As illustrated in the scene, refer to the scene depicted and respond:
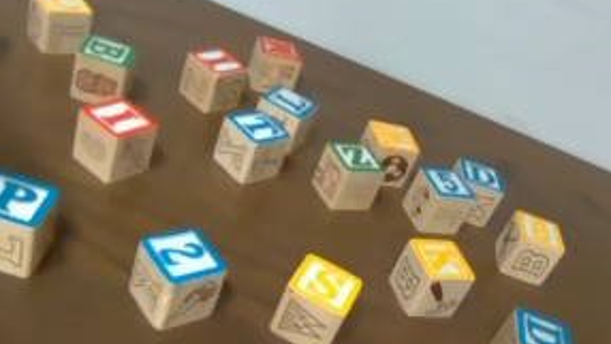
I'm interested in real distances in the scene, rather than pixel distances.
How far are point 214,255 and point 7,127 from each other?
156mm

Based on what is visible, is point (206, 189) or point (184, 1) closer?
point (206, 189)

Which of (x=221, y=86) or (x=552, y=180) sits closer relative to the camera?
(x=221, y=86)

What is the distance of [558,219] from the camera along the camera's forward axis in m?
0.51

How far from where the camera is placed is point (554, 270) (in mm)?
452

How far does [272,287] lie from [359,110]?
231 millimetres

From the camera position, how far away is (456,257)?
0.37 metres

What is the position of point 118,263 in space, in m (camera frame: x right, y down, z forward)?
(-0.089, 0.044, 0.331)

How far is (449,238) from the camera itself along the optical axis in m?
0.44

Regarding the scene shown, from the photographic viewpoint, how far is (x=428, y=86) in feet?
2.02

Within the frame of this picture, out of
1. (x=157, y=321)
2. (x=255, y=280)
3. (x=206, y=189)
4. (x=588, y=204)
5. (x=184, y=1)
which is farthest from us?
(x=184, y=1)

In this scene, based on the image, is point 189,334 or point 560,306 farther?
point 560,306

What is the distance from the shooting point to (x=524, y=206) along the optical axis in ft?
1.67

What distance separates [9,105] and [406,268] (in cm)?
24.2

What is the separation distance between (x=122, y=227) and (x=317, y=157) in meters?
0.16

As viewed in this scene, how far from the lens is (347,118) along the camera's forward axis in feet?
1.73

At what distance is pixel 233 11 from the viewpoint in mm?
615

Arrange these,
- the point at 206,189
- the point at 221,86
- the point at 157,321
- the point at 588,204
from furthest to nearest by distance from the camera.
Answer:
1. the point at 588,204
2. the point at 221,86
3. the point at 206,189
4. the point at 157,321

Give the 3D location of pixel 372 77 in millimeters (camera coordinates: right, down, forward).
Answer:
(58, -79, 603)

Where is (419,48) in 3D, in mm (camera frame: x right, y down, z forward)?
(98, -104, 601)

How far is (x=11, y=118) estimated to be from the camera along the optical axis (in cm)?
39.3

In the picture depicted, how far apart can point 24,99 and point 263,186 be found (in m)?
0.15

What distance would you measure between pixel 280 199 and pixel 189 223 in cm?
6.5
